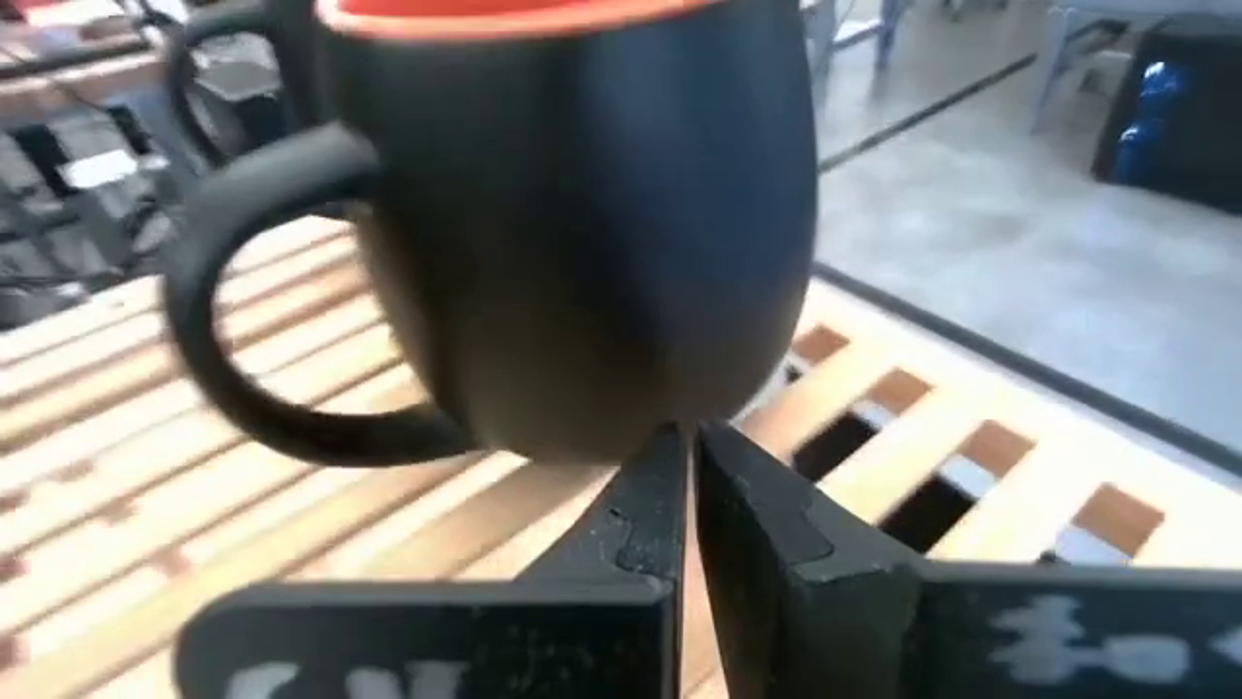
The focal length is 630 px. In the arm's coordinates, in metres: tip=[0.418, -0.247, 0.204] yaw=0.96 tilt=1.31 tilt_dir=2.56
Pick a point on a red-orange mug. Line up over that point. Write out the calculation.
Red-orange mug: pixel (581, 214)
Where the gripper would land: (693, 591)
Error right in the image: about -0.012 m
Error up in the image: about 0.011 m
Image right, in the arm's axes = (cos(yaw), sin(yaw)) = (cos(0.96), sin(0.96)) = (0.574, 0.819)
Image up, in the arm's axes = (-sin(yaw), cos(yaw)) = (-0.819, 0.574)
Move = error right * image right + error up * image up = -0.012 * (0.574, 0.819) + 0.011 * (-0.819, 0.574) = (-0.016, -0.004) m
New position = tip + move = (0.418, -0.247) + (-0.016, -0.004) = (0.402, -0.251) m
Length of the move = sqrt((-0.016)^2 + (-0.004)^2) = 0.016 m
Lined up to begin with (within 0.02 m)? 0.016 < 0.02, so yes
